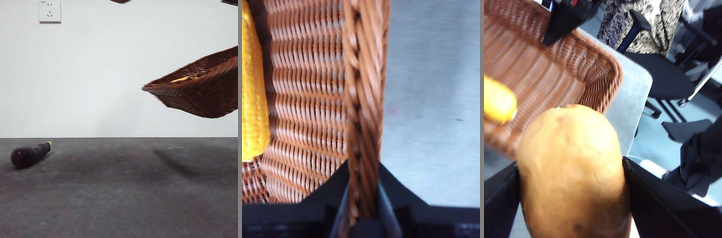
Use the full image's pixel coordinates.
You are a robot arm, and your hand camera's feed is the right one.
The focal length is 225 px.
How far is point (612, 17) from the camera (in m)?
1.508
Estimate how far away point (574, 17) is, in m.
0.331
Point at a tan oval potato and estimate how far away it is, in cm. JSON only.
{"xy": [572, 173], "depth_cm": 9.4}
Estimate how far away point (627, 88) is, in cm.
67.0
